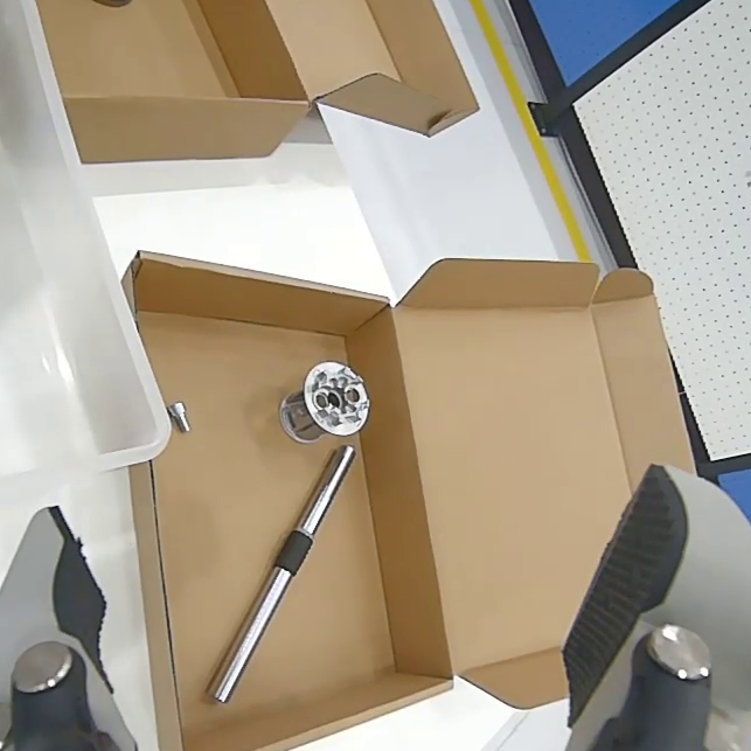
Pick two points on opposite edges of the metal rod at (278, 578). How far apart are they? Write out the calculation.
True span ≈ 21.2 cm
Edge pixels: (214, 699), (350, 445)
Apparent span = √((350 − 214)² + (699 − 445)²) = 288 px
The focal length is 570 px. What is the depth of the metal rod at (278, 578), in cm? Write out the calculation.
Depth = focal length × true span / apparent span = 570 × 21.2 / 288 = 42.0 cm
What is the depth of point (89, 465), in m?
0.294
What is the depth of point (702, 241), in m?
1.811
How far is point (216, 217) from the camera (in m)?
0.458
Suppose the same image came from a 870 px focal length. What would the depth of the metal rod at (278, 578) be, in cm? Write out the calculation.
Depth = focal length × true span / apparent span = 870 × 21.2 / 288 = 64.0 cm
